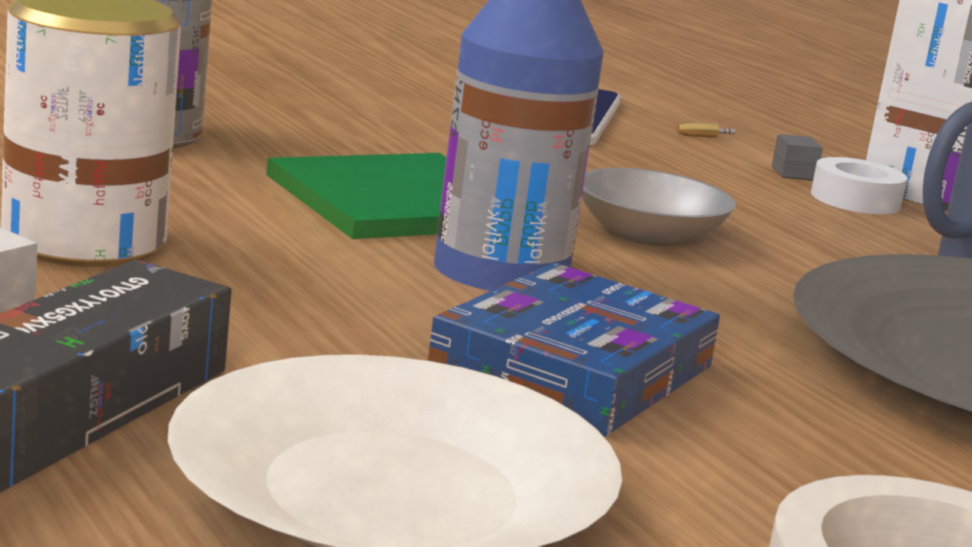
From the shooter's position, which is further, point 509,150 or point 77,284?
point 509,150

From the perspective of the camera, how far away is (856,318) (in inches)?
30.00

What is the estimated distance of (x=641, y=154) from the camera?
1.041m

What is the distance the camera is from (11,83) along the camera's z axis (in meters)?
0.711

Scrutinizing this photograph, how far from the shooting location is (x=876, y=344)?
2.431 feet

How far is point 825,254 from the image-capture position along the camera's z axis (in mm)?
887

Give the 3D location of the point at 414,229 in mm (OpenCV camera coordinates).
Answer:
(-36, -22, 827)

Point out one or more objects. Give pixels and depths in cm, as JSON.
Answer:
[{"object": "plug", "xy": [702, 130], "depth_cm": 110.1}, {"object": "tile", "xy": [367, 191], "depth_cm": 85.7}]

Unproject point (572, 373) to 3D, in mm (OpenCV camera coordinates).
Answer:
(33, 38, 628)

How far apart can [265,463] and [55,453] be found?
0.069 meters

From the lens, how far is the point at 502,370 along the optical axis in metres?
0.644

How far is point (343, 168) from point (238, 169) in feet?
0.192

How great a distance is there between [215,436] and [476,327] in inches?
5.24

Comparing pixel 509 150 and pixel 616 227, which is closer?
pixel 509 150

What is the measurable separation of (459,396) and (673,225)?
26.1cm

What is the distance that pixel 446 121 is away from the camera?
1.059 meters

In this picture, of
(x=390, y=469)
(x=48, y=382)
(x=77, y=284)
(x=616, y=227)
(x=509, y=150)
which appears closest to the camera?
(x=48, y=382)

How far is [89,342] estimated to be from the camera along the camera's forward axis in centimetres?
56.0
